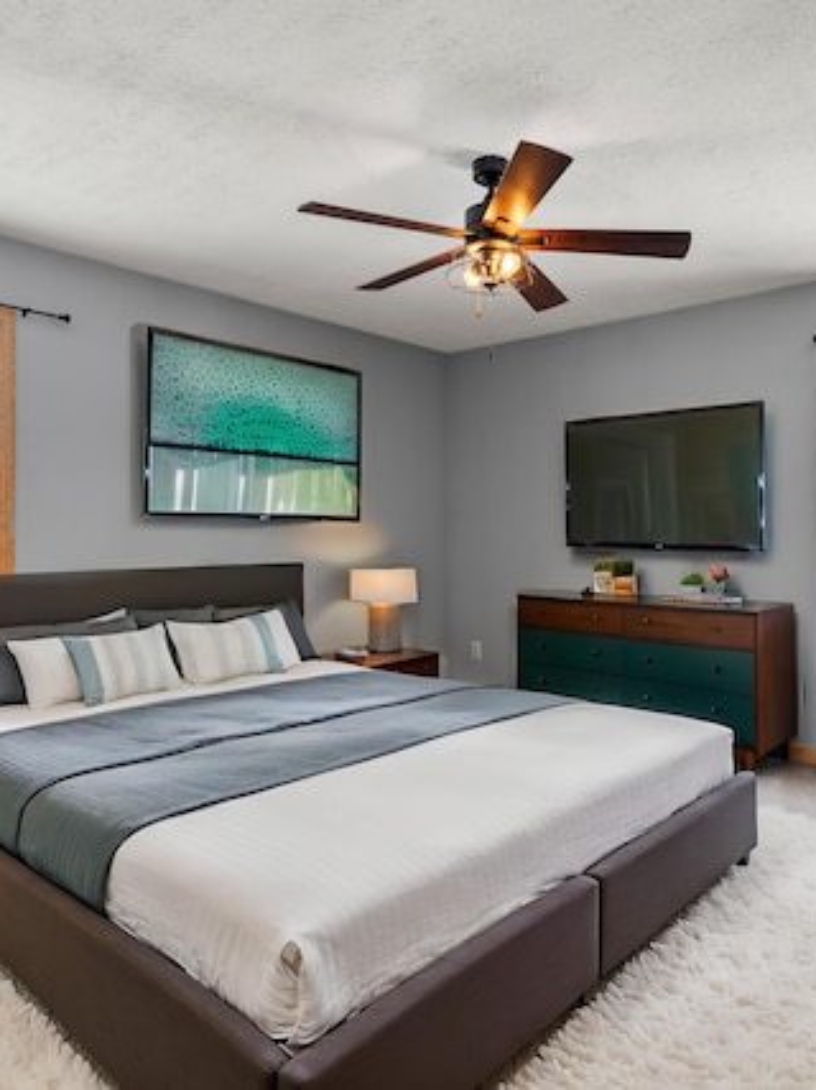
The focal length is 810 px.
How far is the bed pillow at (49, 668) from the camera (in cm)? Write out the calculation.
Edge pixels: (33, 637), (55, 706)
Real span ≈ 30.0 cm
Span in pixels = sqrt((55 - 33)^2 + (706 - 637)^2) = 72 px
Distance = focal length * real span / span in pixels = 810 * 30.0 / 72 = 337.5 cm
